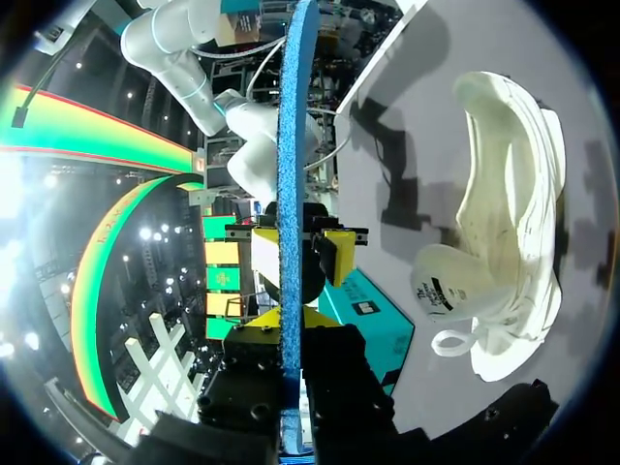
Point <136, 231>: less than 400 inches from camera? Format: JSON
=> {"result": true}
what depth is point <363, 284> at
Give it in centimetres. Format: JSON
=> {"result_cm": 55.2}
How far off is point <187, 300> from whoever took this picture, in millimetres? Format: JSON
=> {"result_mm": 5752}
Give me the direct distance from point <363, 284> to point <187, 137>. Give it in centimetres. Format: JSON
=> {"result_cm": 713.8}
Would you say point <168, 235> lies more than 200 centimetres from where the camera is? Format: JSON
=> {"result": true}
